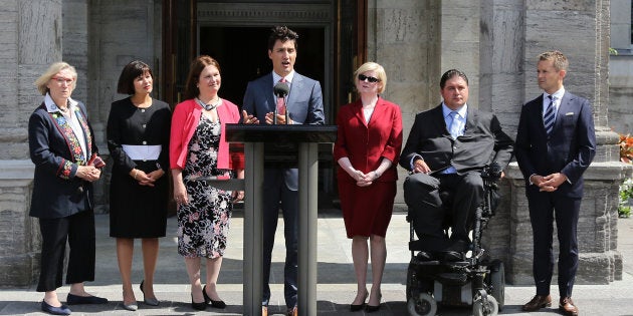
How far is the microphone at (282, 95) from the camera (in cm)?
527.0
